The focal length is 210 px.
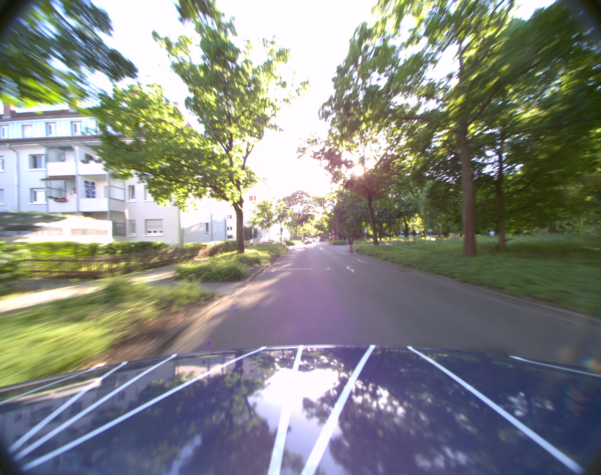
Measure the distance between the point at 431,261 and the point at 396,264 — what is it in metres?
2.26

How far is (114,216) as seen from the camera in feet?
58.4

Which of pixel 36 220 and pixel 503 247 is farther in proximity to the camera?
pixel 503 247

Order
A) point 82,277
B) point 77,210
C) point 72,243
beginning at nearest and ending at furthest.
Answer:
point 82,277 < point 72,243 < point 77,210

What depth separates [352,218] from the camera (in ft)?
146

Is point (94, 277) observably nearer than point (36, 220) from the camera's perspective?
Yes

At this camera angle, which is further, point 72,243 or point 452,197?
point 452,197

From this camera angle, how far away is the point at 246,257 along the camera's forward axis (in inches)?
484

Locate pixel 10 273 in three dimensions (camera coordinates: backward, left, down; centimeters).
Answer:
(-558, 770, 89)

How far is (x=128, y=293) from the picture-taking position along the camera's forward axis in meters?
5.17

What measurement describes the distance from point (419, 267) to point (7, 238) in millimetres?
16631

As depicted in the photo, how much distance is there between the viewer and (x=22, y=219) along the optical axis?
27.8ft

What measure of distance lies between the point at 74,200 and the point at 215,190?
15197mm

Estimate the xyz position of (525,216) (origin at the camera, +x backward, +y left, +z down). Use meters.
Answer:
(-15.21, -16.10, -1.67)

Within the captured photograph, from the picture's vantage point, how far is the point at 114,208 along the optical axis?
1780 cm

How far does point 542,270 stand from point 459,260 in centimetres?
286

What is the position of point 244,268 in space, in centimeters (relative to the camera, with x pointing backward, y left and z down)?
(-892, 244, 121)

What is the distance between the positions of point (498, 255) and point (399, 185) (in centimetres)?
962

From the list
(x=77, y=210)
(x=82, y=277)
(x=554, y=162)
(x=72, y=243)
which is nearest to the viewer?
(x=82, y=277)

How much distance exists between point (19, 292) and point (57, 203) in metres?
18.0

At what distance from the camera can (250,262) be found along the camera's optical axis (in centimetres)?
1154

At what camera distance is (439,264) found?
28.3 feet

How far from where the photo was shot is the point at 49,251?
7920 millimetres
